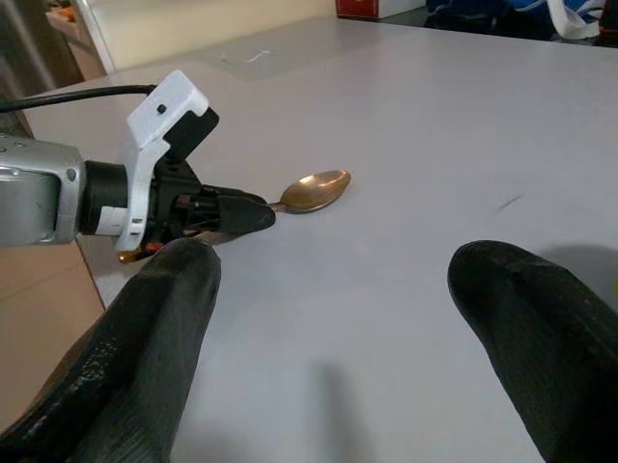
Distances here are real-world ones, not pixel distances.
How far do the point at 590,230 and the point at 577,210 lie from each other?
22 mm

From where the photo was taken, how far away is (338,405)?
0.193 metres

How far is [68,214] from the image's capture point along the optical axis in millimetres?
211

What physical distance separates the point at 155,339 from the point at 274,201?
282 millimetres

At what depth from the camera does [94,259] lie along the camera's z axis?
0.992 feet

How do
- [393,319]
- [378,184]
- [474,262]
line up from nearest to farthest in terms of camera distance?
[474,262]
[393,319]
[378,184]

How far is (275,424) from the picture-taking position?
7.44 inches

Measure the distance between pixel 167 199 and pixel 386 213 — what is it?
0.163 m

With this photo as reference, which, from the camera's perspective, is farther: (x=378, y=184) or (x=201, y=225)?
(x=378, y=184)

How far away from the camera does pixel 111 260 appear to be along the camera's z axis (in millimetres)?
300

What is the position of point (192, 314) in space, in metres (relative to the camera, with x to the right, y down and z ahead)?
(-0.024, 0.018, 0.082)

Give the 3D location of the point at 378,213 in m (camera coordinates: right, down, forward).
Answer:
(0.055, -0.011, 0.309)

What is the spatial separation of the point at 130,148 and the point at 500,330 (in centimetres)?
22.1

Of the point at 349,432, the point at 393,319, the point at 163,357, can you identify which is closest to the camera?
the point at 163,357

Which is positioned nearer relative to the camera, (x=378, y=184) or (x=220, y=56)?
(x=378, y=184)

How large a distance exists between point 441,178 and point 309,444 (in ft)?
0.788

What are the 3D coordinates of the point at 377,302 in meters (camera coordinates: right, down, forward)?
(0.042, 0.046, 0.239)

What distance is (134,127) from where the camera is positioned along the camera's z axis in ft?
0.762

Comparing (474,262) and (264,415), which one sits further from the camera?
(264,415)

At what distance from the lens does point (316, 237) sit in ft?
0.973

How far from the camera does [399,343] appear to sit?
21.4cm

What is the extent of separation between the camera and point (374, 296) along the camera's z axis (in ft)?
0.797
